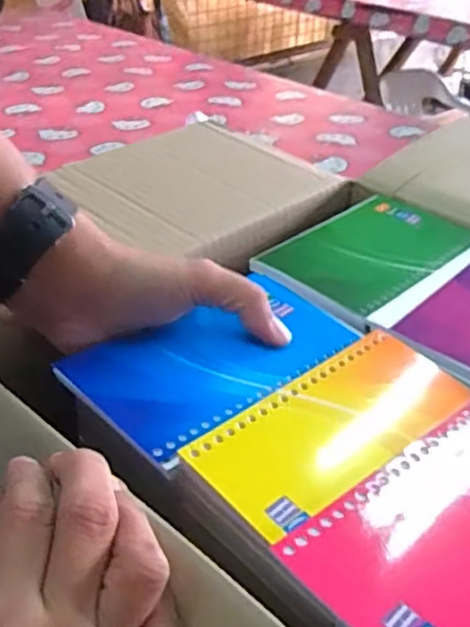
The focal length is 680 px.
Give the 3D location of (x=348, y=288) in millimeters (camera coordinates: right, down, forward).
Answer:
(62, -13, 378)

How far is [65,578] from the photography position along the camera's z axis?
20.2 cm

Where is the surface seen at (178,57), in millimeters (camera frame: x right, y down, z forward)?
(-150, -673, 1845)

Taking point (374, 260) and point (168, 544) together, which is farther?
point (374, 260)

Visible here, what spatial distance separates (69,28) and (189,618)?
7.155 ft

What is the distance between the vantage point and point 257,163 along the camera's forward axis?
1.617 feet

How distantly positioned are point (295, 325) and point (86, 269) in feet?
0.347

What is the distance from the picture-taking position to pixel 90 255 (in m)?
0.309

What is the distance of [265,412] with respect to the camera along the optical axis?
0.285 metres

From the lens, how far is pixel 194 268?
0.320 metres

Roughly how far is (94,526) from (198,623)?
4.8cm

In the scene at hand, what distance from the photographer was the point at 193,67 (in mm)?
1785

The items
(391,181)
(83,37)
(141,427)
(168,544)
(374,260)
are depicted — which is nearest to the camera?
(168,544)

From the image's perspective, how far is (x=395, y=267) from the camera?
39.7 centimetres

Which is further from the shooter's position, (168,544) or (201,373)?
(201,373)

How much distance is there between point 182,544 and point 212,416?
0.068 meters

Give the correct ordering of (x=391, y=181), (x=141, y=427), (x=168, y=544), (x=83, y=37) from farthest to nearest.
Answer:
(x=83, y=37), (x=391, y=181), (x=141, y=427), (x=168, y=544)

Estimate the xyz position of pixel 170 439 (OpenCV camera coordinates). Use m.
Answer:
(-0.026, 0.052, 0.272)

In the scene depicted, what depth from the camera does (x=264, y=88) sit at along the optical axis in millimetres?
1662

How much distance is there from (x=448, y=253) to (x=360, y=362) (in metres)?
0.133

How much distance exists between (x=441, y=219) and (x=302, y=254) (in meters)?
0.108

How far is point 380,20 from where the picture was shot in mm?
2473
